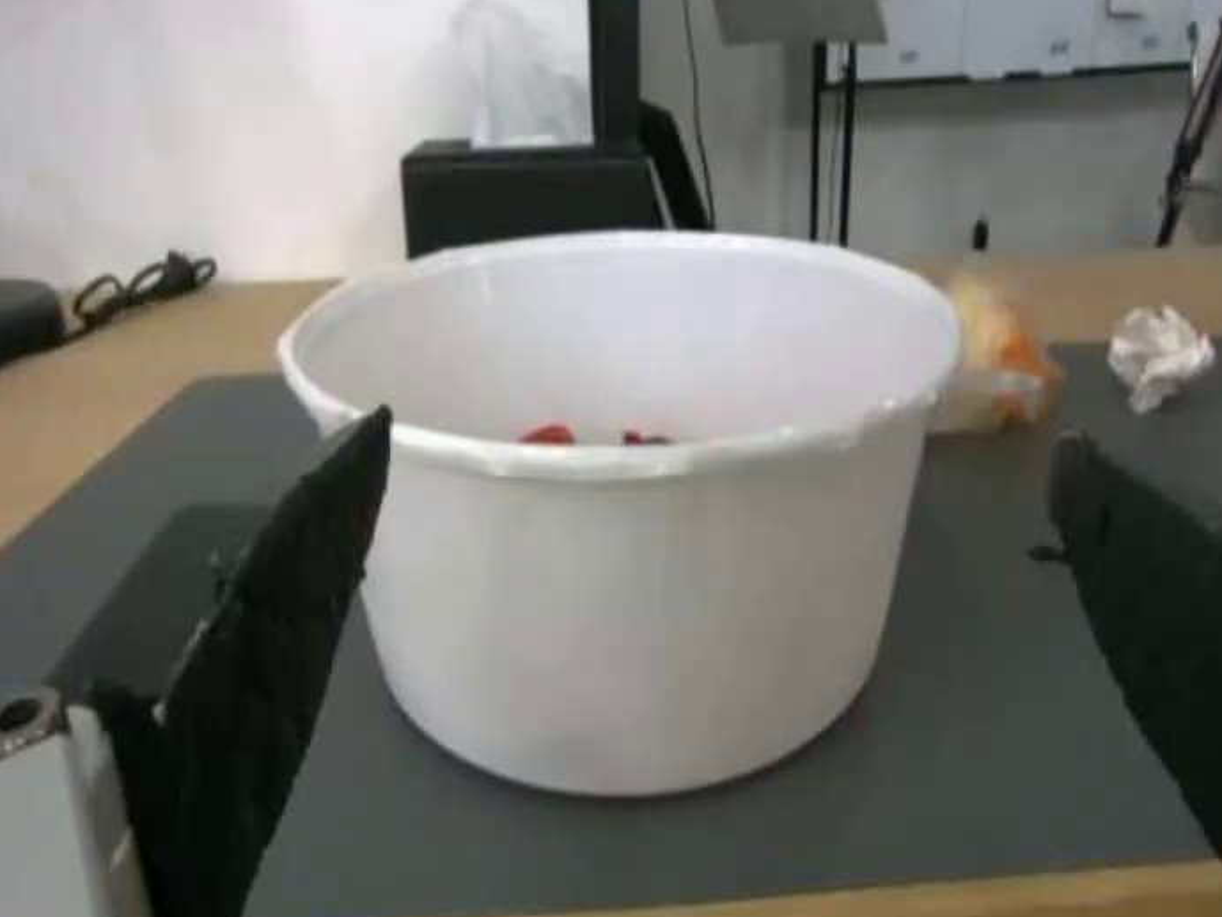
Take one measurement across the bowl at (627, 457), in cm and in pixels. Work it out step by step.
Actual size: about 21.7 cm
Opposite edges: (609, 233), (656, 796)
Size in the image = sqrt((656 - 609)^2 + (796 - 233)^2) = 565 px
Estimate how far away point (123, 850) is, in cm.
7.4
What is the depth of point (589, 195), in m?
0.698
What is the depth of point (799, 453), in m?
0.219
